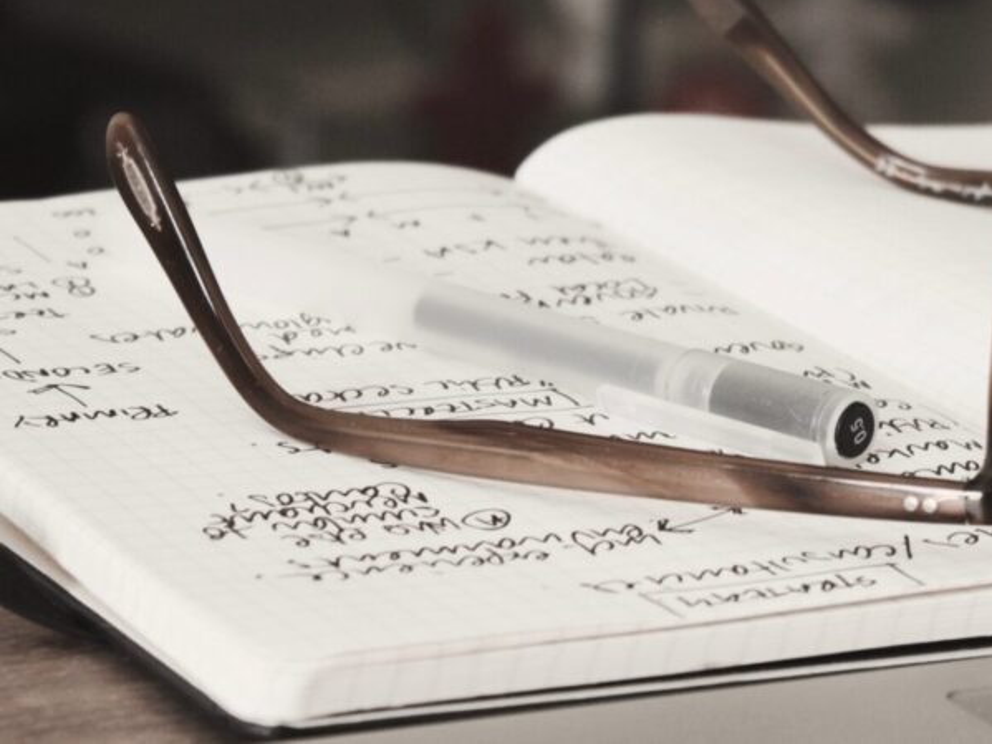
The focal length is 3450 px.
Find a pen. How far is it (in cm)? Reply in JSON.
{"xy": [557, 350], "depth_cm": 51.8}
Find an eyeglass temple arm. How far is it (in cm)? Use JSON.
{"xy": [497, 439], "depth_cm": 47.0}
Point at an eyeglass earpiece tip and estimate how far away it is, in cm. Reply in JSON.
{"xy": [131, 166], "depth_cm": 48.4}
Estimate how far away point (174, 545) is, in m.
0.444
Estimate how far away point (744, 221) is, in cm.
60.1
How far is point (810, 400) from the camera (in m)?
0.492
